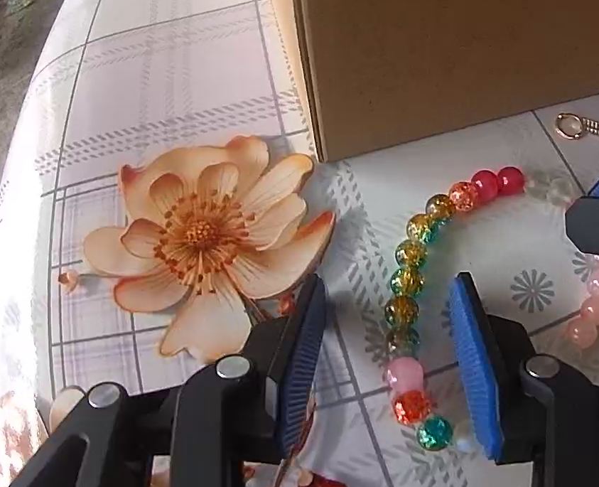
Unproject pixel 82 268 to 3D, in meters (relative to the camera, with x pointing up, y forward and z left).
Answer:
(-0.011, 0.145, 0.079)

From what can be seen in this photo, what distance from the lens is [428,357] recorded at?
121 mm

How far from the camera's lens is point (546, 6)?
0.322 feet

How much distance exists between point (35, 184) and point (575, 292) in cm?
21.5

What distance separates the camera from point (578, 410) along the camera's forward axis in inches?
2.41

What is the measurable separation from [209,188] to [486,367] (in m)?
0.112

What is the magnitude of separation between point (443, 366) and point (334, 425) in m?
0.036

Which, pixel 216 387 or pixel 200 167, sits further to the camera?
pixel 200 167

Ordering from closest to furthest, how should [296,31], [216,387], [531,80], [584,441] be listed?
[584,441]
[216,387]
[296,31]
[531,80]

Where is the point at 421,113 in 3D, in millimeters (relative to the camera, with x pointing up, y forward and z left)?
(43, 136, -40)

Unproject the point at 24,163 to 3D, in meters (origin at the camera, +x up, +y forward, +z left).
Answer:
(0.031, 0.175, 0.133)

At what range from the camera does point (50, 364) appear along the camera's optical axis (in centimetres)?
13.1

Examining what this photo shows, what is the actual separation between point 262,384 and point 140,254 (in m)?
0.083

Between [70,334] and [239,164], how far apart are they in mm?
88

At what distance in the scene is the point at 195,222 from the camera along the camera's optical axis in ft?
0.488

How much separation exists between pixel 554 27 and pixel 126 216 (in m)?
0.161

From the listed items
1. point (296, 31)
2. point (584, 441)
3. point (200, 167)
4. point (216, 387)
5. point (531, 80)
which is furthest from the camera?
point (200, 167)

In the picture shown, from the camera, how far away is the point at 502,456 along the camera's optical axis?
6.5 cm

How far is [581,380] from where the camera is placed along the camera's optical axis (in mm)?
67

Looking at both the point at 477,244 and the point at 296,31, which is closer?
the point at 296,31

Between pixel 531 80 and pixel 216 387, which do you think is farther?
pixel 531 80

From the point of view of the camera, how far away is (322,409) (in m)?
0.119

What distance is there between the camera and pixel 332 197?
14.8 centimetres
